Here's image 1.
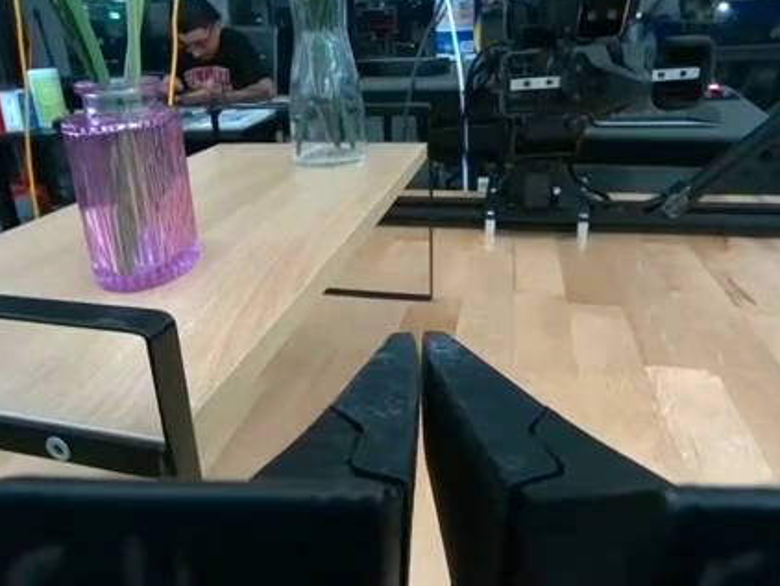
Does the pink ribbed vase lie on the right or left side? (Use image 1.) left
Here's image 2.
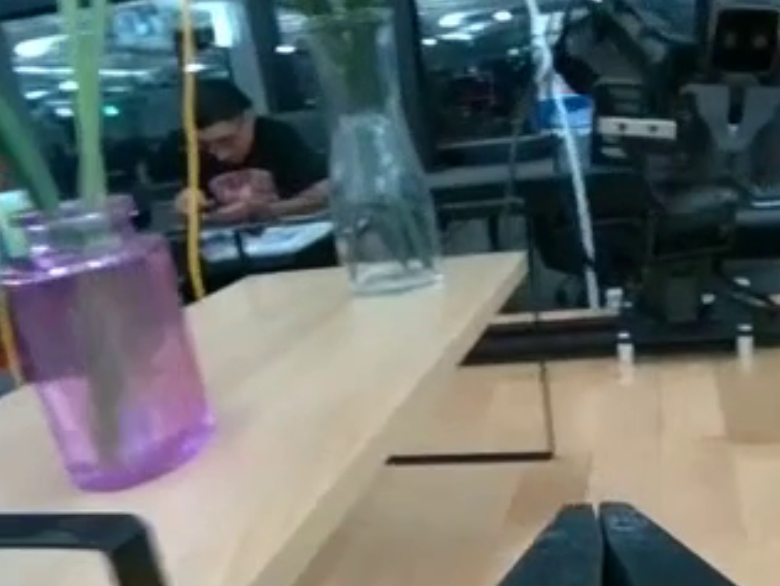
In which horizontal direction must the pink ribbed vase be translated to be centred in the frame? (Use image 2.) right
